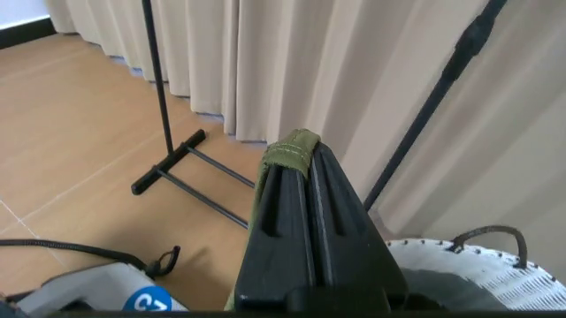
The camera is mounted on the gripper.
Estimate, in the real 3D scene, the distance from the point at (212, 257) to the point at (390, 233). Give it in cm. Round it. 67
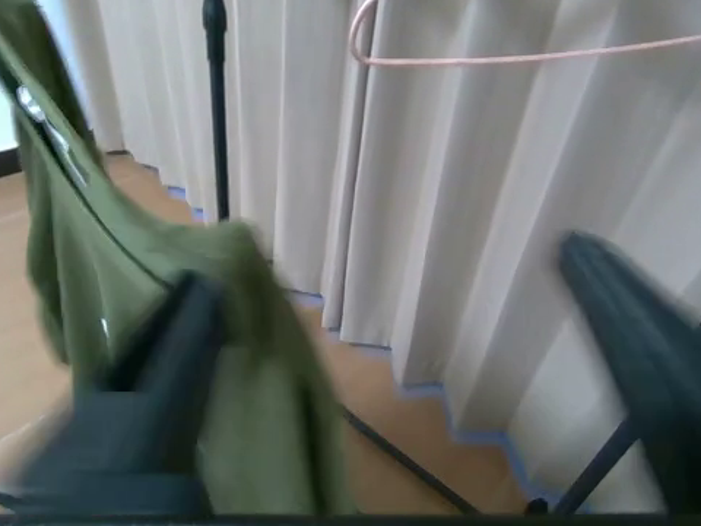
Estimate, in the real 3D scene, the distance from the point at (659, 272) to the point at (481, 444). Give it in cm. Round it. 53
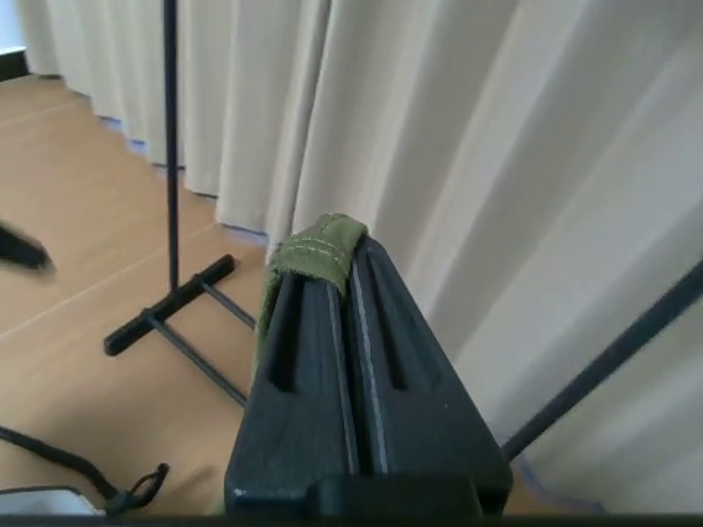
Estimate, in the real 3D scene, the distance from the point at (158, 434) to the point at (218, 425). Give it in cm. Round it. 12
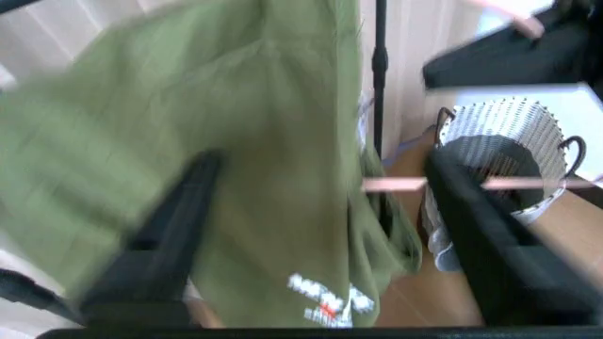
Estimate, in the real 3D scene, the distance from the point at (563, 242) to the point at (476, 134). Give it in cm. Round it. 55
